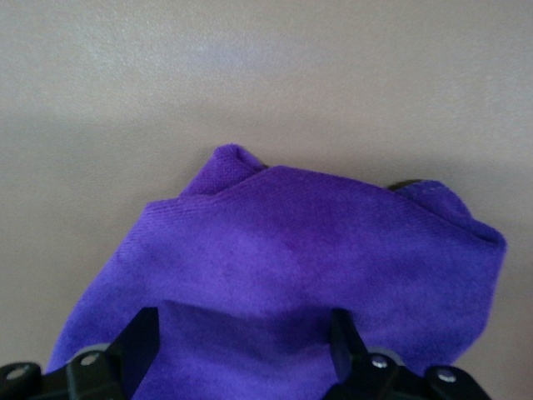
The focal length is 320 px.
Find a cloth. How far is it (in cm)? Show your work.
Position in the image: (316, 258)
Endpoints: (110, 258), (485, 327)
Size in pixels = sqrt((485 - 110)^2 + (327 - 258)^2) = 381 px
True size: about 16.3 cm
Depth = focal length * true size / size in pixels = 320 * 16.3 / 381 = 13.7 cm
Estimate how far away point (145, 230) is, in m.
0.131
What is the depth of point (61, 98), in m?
0.141
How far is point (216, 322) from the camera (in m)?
0.142
